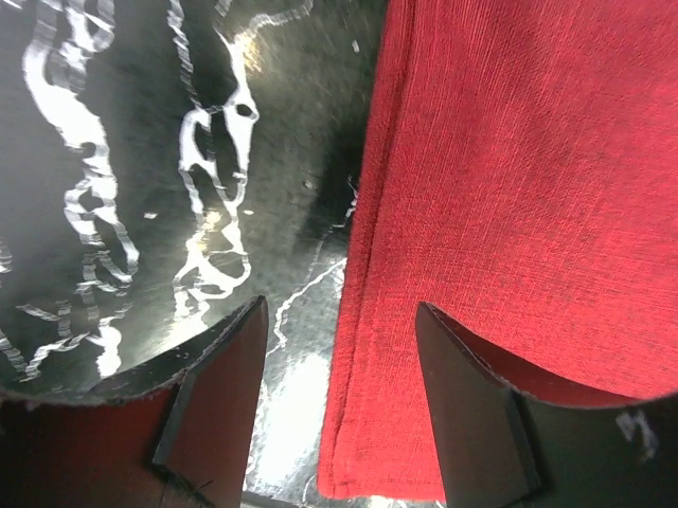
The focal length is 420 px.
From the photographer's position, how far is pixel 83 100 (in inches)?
5.77

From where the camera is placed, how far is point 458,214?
5.92 inches

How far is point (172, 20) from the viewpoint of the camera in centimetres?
13.5

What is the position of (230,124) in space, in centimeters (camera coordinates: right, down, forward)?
(-4.0, -4.8, 14.8)

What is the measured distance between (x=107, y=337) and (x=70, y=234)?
51 millimetres

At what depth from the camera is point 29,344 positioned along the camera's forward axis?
0.642 ft

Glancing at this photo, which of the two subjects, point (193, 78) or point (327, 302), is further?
point (327, 302)

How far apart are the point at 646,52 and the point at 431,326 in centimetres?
10.6

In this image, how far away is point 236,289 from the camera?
0.177m

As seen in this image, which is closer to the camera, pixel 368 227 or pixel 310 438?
pixel 368 227

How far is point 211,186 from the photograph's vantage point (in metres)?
0.158

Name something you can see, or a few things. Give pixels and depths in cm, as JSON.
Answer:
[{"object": "napkin", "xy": [509, 191], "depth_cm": 14.5}]

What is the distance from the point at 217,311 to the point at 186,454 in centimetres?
11.0

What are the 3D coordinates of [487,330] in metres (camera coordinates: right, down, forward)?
(0.060, 0.030, 0.172)

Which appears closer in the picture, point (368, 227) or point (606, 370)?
point (368, 227)

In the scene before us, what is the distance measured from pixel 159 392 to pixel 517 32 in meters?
0.135

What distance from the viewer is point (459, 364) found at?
9.5 cm

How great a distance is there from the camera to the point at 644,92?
130mm
